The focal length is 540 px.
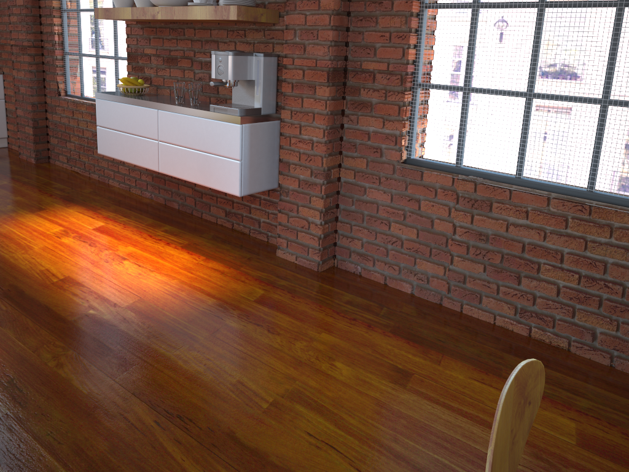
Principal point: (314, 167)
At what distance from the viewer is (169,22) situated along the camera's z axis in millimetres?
3937

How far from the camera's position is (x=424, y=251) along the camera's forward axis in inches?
111

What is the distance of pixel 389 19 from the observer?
109 inches

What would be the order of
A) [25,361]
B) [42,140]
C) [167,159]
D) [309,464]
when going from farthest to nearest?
[42,140], [167,159], [25,361], [309,464]

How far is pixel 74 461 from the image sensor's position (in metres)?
1.66

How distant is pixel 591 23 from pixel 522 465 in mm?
5399

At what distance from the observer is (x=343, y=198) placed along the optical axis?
312 cm

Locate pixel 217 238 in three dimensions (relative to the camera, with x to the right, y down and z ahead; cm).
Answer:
(-65, 47, 361)

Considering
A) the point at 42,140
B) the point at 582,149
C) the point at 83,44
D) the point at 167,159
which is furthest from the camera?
the point at 83,44

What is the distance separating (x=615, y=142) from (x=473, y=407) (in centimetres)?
495

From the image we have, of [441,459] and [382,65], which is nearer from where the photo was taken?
[441,459]

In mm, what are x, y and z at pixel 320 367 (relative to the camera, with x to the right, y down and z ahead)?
(24, 815, 2206)

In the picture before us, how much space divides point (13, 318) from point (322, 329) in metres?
1.42

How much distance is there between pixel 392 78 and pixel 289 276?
4.06ft

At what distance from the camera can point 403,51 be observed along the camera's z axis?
9.03ft

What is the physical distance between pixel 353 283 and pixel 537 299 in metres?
0.97

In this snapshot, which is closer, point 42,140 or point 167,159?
point 167,159

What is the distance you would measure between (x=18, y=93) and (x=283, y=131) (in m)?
3.70

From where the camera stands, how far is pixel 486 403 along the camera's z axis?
2.03 metres

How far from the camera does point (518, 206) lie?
97.7 inches

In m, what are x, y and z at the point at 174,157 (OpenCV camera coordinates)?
(-0.92, -0.07, 3.56)

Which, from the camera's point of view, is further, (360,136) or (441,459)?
(360,136)

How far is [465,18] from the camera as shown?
21.4ft
